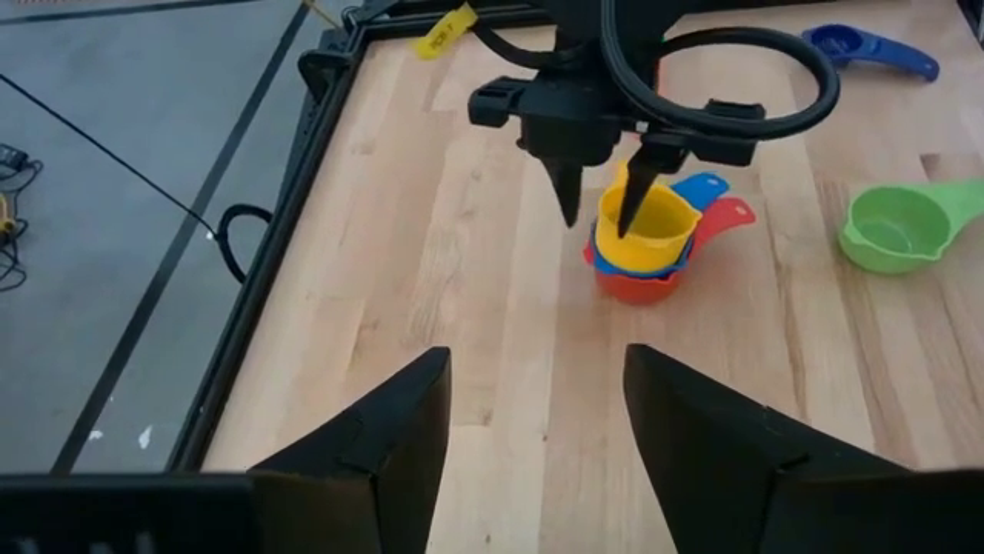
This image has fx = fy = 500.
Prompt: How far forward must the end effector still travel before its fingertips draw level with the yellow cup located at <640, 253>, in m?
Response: 0.278 m.

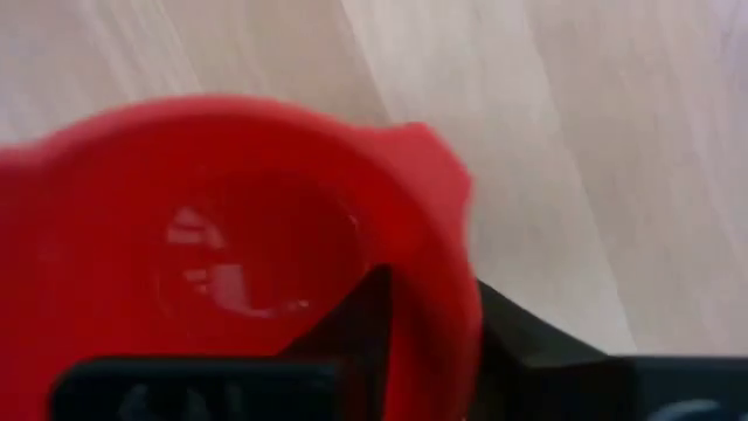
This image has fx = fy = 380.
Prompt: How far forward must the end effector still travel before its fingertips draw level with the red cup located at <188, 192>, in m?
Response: 0.006 m.

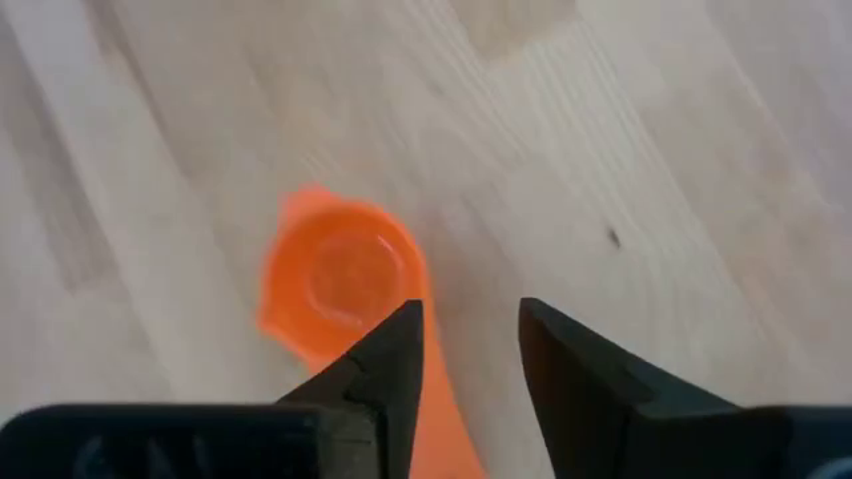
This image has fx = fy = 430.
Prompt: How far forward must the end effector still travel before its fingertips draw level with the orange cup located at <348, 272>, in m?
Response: 0.069 m.

